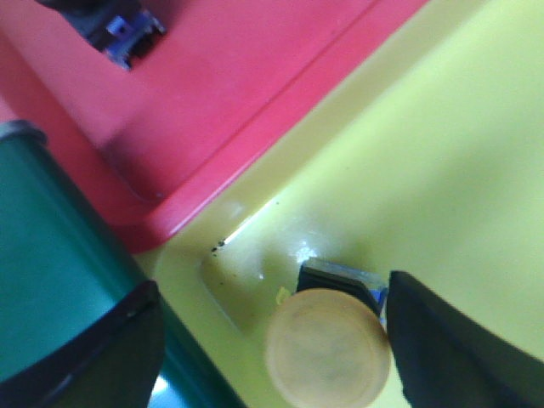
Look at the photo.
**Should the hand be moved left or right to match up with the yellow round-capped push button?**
right

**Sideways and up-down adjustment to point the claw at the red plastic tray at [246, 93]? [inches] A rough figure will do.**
1 to the left, 2 up

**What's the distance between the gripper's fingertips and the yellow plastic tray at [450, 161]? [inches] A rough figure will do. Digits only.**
5

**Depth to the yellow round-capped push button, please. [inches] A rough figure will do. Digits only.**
4

